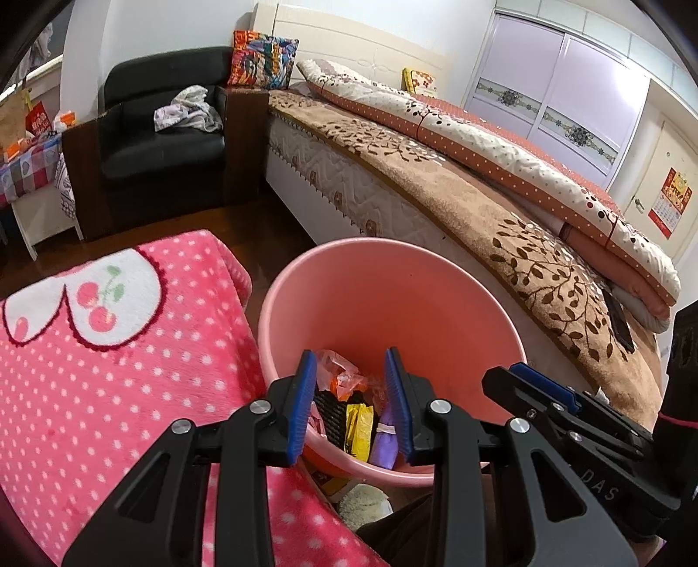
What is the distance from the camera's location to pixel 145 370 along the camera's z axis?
0.490 feet

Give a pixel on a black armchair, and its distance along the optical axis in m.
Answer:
(161,139), 0.771 m

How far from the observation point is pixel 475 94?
212.2cm

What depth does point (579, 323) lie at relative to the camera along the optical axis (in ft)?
1.008

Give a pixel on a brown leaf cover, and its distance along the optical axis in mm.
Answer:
[458,200], 476 mm

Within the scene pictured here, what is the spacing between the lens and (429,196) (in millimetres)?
483

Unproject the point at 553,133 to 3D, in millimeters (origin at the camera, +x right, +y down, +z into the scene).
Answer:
(1881, -1425, 1626)

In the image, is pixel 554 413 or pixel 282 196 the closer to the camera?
pixel 554 413

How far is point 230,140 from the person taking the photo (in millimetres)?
897

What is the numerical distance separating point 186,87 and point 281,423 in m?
1.575

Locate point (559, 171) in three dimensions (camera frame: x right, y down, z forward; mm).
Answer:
(543, -303, 491)

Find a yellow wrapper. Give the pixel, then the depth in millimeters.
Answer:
[360,429], 297 millimeters

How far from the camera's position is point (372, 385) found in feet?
1.159

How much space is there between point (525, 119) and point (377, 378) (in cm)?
281.3

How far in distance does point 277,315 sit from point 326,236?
68.6cm

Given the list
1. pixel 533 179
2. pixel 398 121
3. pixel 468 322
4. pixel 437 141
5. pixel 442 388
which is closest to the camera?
pixel 468 322

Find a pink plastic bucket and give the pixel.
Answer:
(393, 296)

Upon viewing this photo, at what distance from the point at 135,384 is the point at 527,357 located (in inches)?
20.73

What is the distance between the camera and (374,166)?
564mm

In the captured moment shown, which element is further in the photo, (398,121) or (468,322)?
(398,121)

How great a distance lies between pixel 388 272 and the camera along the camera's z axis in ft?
0.921
